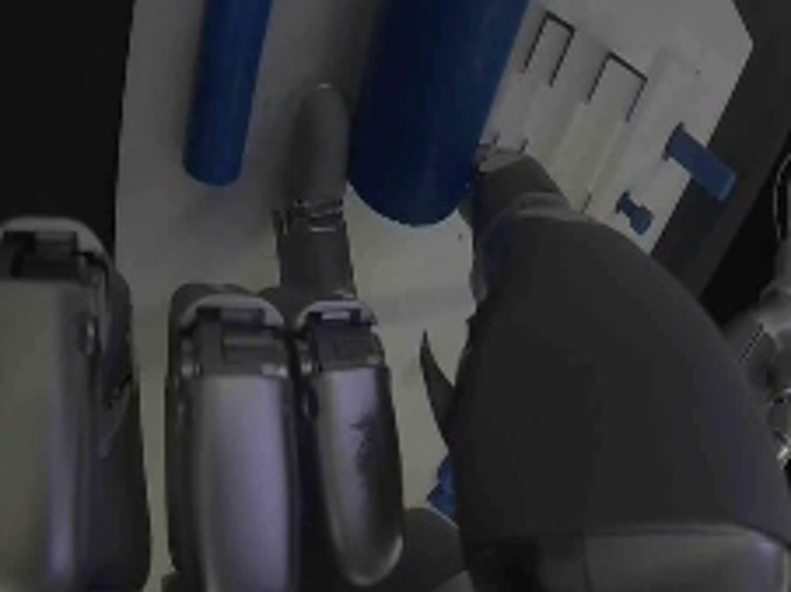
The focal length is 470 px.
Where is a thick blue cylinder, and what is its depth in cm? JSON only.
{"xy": [428, 50], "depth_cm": 10.3}
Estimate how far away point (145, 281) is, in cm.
12.1
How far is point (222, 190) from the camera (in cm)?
12.2
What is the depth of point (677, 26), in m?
0.213
